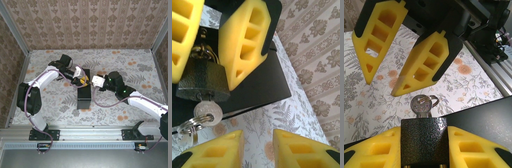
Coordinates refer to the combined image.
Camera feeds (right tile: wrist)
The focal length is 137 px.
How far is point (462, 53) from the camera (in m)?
0.45
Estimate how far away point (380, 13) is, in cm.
9.1
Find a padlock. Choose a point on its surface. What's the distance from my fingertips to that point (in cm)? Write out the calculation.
Where the fingertips would meet: at (424, 134), depth ≈ 9.4 cm
Padlock: at (424, 140), depth ≈ 8.3 cm
Forward = object depth − fingertip depth = 8.3 − 9.4 = -1.1 cm
Right of the fingertips ≈ 0.0 cm
Down from the fingertips ≈ 0.0 cm
Distance = √(forward² + right² + down²) = √((-1.1)² + 0.0² + 0.0²) = 1.1 cm
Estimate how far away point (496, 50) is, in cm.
42.7
